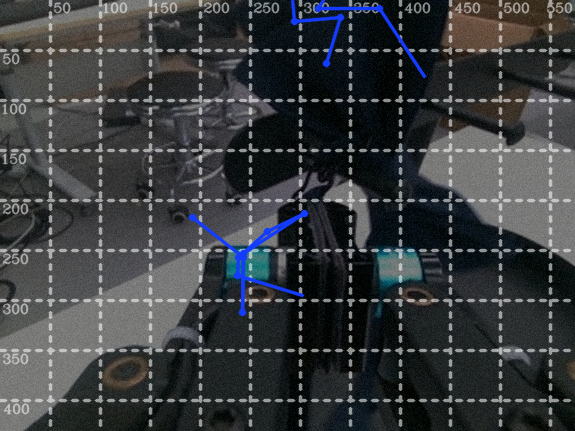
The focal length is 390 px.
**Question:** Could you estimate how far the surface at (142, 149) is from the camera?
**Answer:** 6 feet

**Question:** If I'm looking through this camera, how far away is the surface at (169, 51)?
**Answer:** 7 feet

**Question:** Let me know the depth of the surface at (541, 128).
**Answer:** 7 feet

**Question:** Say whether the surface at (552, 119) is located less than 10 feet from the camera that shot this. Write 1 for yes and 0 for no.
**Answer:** 1

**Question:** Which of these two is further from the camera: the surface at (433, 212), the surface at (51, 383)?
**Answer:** the surface at (51, 383)

